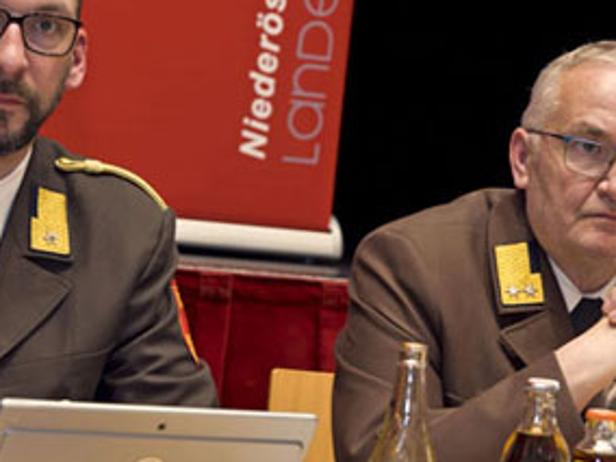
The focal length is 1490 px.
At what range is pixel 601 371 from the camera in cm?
190

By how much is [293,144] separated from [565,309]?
1.32m

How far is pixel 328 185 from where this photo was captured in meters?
3.48

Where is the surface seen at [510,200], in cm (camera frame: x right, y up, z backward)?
(32, 5, -232)

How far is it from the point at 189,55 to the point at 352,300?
1.27 meters

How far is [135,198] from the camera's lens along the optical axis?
7.46ft

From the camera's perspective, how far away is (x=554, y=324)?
2197 millimetres

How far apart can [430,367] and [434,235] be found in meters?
0.23

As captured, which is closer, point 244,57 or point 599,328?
point 599,328

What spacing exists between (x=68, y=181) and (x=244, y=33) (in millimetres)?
1224

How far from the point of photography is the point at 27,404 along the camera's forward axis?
1267mm

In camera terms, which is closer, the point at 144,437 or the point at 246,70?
the point at 144,437

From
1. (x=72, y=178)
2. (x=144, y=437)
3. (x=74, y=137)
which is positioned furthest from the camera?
(x=74, y=137)

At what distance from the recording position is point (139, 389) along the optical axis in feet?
6.99

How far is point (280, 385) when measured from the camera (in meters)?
2.35

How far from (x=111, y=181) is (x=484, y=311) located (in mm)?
600

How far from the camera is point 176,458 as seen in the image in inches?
53.3

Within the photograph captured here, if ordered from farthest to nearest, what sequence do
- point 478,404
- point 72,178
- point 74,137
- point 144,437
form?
point 74,137, point 72,178, point 478,404, point 144,437

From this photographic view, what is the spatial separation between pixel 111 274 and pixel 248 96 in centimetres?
130

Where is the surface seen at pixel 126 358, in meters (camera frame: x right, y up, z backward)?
(-0.26, -0.18, -2.14)

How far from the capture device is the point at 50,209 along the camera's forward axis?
2150 mm

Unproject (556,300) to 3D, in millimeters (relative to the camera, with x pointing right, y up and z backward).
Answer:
(370, -103, -2221)
